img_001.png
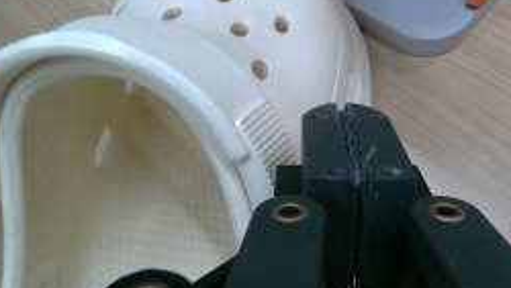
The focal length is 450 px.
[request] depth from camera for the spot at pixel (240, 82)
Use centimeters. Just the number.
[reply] 10.1
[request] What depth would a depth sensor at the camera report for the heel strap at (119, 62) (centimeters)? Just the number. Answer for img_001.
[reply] 9.6
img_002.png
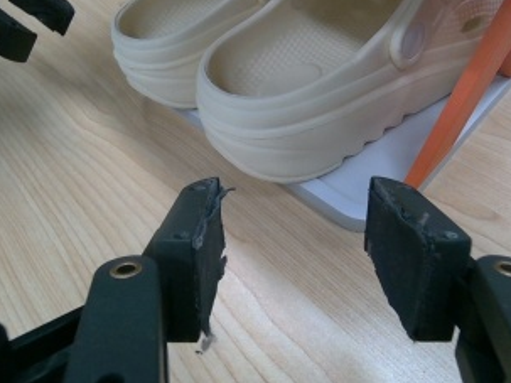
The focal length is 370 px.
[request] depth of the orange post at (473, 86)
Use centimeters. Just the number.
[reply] 15.3
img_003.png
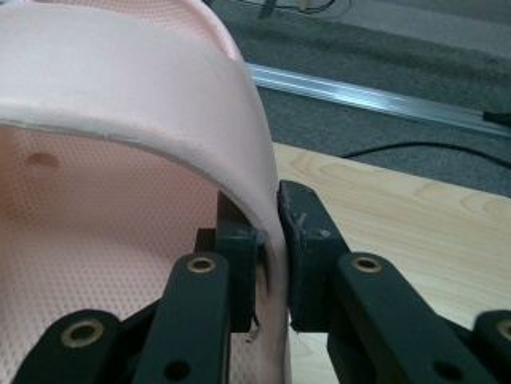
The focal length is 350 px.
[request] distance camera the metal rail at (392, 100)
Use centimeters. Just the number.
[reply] 120.4
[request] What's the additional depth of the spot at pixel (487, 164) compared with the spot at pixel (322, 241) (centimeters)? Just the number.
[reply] 102.8
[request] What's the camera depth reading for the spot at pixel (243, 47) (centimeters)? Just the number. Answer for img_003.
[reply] 132.3
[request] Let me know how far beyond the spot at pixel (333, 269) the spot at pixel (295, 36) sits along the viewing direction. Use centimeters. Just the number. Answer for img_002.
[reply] 3.4
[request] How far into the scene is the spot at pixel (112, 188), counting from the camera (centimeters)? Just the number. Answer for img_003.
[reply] 16.2
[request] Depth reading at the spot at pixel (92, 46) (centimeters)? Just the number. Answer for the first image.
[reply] 9.6
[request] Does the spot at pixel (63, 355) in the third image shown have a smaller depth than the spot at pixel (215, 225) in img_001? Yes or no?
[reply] yes
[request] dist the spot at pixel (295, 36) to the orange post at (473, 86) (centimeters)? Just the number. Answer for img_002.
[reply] 10.2
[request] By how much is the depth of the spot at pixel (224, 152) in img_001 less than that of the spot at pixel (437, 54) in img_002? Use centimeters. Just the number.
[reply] 8.7
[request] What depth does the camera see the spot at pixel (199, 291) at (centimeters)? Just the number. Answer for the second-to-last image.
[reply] 7.5
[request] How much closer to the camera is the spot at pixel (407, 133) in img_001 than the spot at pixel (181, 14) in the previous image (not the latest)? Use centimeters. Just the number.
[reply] 6.6
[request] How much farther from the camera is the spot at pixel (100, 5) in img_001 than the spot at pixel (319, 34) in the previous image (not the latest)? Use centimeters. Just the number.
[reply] 5.5
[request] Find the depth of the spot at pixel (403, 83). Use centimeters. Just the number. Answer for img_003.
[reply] 123.9
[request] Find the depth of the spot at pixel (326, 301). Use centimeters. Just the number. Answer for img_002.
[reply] 17.0
